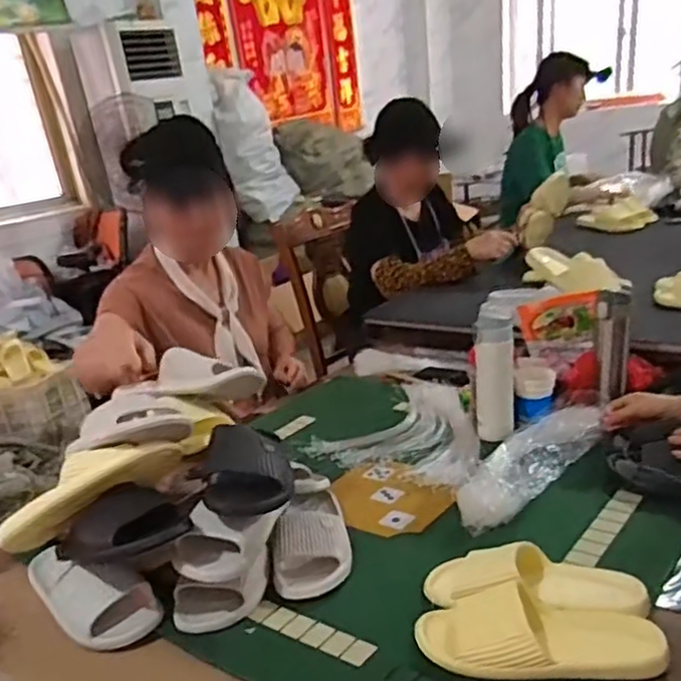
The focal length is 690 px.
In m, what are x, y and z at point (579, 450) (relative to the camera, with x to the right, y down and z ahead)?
(0.398, 0.190, 1.143)

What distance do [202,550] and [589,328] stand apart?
0.887m

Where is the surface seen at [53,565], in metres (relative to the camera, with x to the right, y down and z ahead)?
(-0.410, 0.323, 0.933)

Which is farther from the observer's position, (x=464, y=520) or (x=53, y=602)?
(x=464, y=520)

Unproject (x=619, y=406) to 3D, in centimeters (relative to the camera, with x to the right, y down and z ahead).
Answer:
(50.2, 12.7, 125.0)

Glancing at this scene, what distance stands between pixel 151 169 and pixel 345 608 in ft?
3.222

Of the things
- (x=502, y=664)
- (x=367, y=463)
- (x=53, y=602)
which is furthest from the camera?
(x=367, y=463)

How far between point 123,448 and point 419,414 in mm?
658

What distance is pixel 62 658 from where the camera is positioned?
78.5cm

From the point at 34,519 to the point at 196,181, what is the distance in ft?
2.606

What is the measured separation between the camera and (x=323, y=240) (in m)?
2.552

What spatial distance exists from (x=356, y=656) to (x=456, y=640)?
4.60 inches

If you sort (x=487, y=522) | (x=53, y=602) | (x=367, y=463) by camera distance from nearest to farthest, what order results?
(x=53, y=602) < (x=487, y=522) < (x=367, y=463)

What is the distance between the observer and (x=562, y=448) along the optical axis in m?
1.155

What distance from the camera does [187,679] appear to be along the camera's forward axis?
0.714 meters

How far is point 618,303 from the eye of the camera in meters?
1.246

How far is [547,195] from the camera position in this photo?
2.106 m

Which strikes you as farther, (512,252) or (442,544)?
(512,252)

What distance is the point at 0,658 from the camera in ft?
2.595

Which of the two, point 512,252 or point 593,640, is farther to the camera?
point 512,252

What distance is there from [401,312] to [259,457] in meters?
1.188

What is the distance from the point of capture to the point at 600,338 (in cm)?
129.3

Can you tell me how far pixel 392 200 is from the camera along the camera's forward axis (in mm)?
2148
